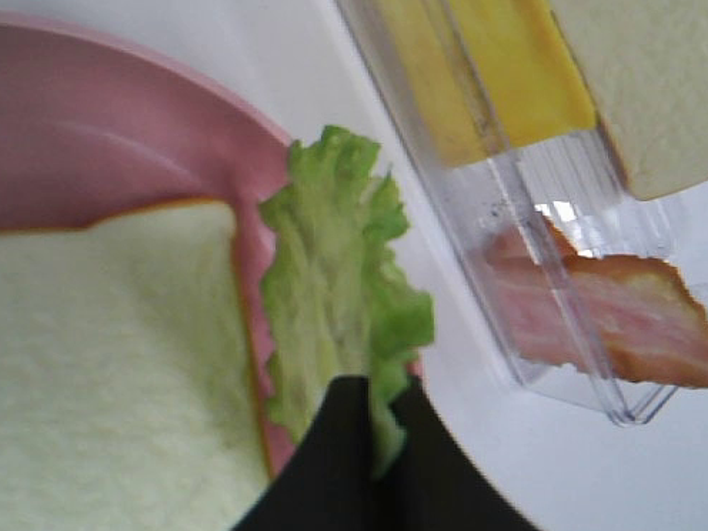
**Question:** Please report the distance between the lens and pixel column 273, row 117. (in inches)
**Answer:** Approximately 9.0 in.

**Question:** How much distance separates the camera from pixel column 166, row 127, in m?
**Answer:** Around 0.188 m.

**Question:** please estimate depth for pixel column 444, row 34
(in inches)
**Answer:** Maybe 8.3 in.

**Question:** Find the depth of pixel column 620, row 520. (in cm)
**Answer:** Around 30.3 cm.

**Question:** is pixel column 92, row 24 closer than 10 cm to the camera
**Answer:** No.

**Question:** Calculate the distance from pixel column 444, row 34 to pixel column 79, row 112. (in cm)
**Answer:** About 10.6 cm.

